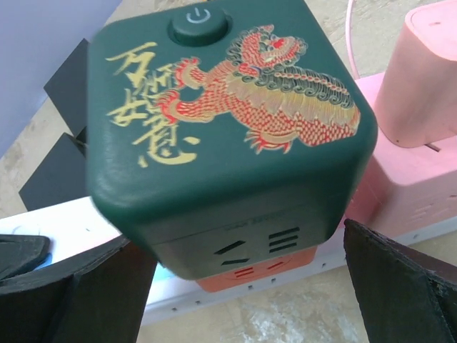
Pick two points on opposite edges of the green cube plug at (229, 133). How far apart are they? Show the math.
Real size ≈ 6.4 cm
Endpoints: (87, 166), (366, 102)
Size in pixels = sqrt((366 - 87)^2 + (166 - 102)^2) = 286 px
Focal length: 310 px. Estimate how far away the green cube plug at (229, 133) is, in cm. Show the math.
Depth = focal length * real size / size in pixels = 310 * 6.4 / 286 = 6.9 cm
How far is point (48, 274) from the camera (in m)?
0.081
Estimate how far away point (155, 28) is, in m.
0.083
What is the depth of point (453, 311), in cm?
6.7
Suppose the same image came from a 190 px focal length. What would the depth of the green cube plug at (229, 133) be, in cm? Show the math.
Depth = focal length * real size / size in pixels = 190 * 6.4 / 286 = 4.3 cm
